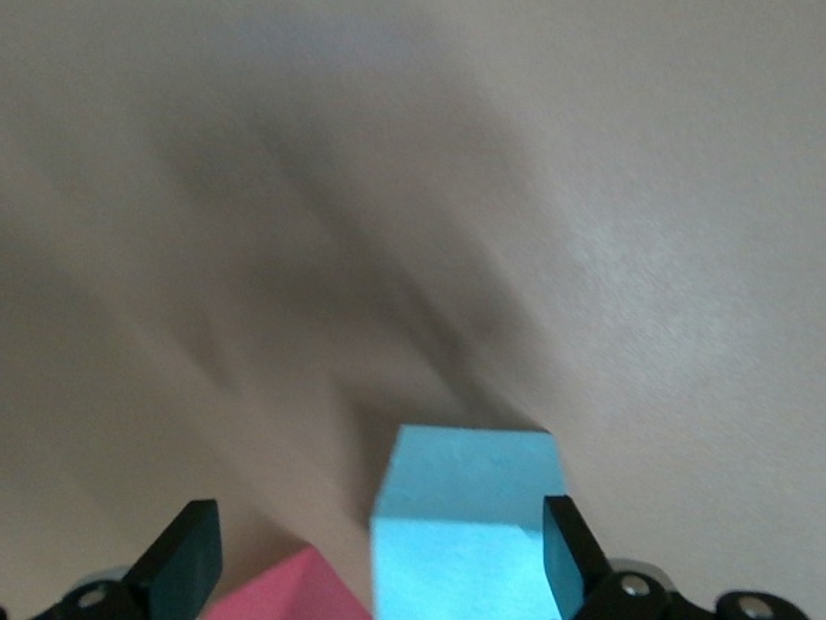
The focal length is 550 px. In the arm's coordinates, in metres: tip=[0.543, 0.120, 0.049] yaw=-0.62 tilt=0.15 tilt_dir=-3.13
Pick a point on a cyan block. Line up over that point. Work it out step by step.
Cyan block: pixel (459, 568)
Spot straight below the gripper: (383, 504)
Offset right in the picture ~ 0.023 m
Offset up in the picture ~ -0.013 m
Picture right, in the arm's axes = (cos(yaw), sin(yaw)) = (cos(-0.62), sin(-0.62)) = (0.814, -0.581)
Picture up, in the arm's axes = (-sin(yaw), cos(yaw)) = (0.581, 0.814)
Move = offset right * picture right + offset up * picture up = 0.023 * (0.814, -0.581) + (-0.013) * (0.581, 0.814) = (0.011, -0.024) m
Goal = tip + move = (0.543, 0.120) + (0.011, -0.024) = (0.554, 0.096) m
Length of the move = sqrt(0.011**2 + (-0.024)**2) = 0.026 m
Already lined up (within 0.02 m)? 0.026 >= 0.02, so no
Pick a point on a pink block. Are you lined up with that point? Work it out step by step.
Pink block: pixel (297, 603)
Spot straight below the gripper: (383, 504)
Offset right in the picture ~ -0.039 m
Offset up in the picture ~ -0.061 m
Picture right, in the arm's axes = (cos(yaw), sin(yaw)) = (cos(-0.62), sin(-0.62)) = (0.814, -0.581)
Picture up, in the arm's axes = (-sin(yaw), cos(yaw)) = (0.581, 0.814)
Move = offset right * picture right + offset up * picture up = -0.039 * (0.814, -0.581) + (-0.061) * (0.581, 0.814) = (-0.067, -0.027) m
Goal = tip + move = (0.543, 0.120) + (-0.067, -0.027) = (0.476, 0.093) m
Length of the move = sqrt((-0.067)**2 + (-0.027)**2) = 0.072 m
Lined up (within 0.02 m)? 0.072 >= 0.02, so no
